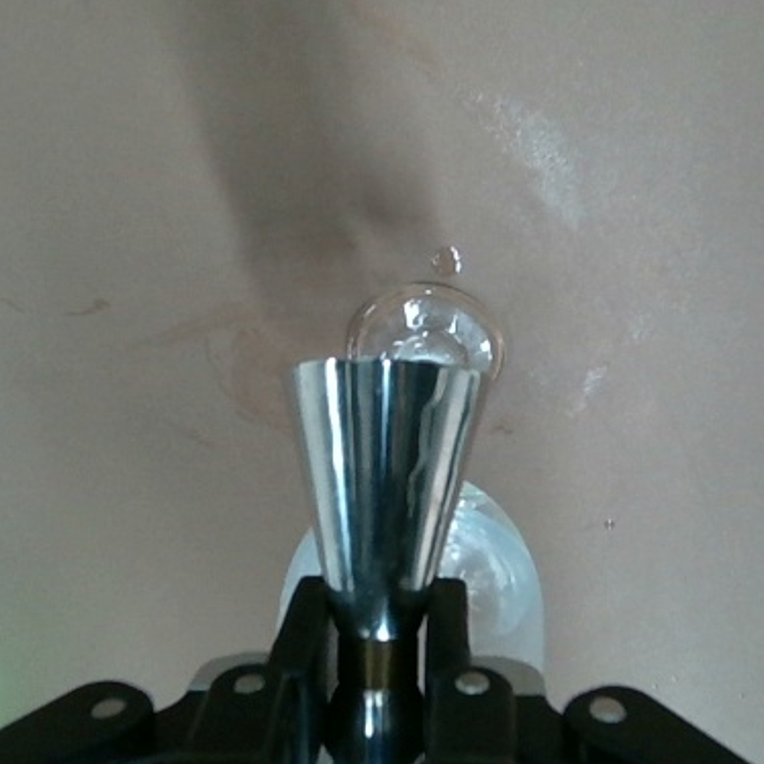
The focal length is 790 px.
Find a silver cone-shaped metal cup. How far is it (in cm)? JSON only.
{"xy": [385, 423], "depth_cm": 13.7}
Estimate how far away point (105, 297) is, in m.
0.341
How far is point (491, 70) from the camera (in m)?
0.284
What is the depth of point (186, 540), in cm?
42.1
